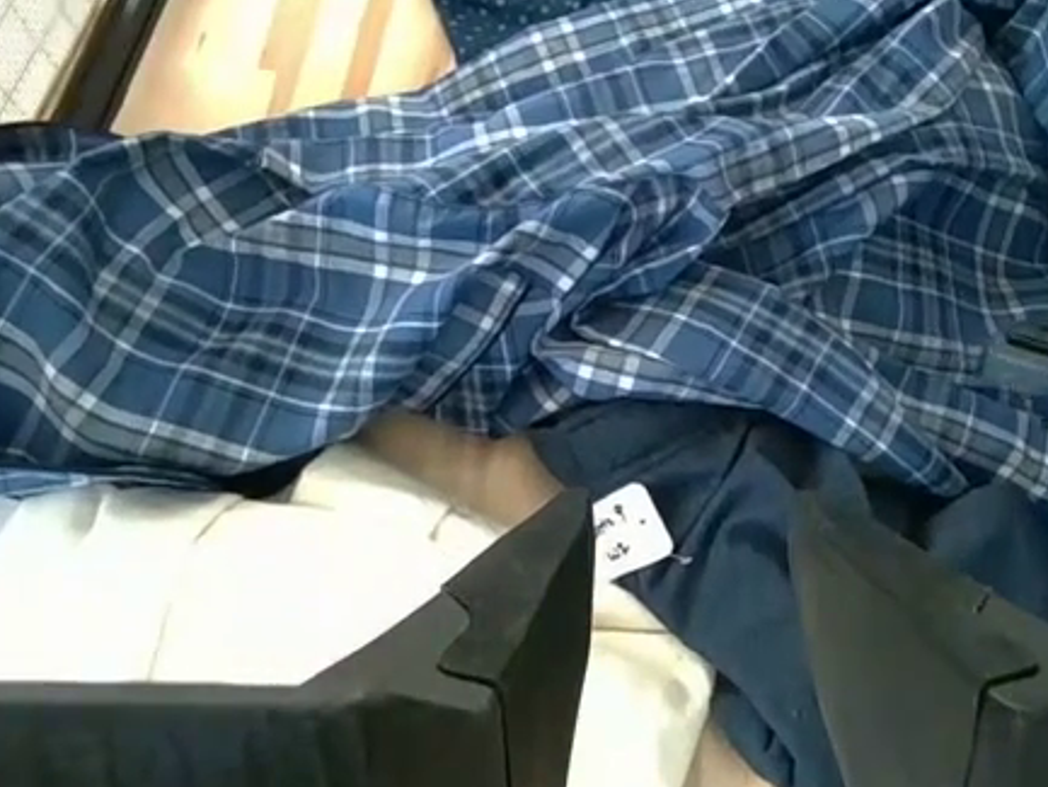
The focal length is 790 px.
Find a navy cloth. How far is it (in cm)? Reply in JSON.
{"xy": [724, 463], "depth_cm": 35.4}
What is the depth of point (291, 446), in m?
0.33
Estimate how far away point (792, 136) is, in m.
0.39
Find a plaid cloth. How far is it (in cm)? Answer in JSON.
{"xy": [795, 170], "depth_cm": 39.4}
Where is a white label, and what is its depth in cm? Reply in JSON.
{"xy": [628, 524], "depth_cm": 35.4}
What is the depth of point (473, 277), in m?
0.33
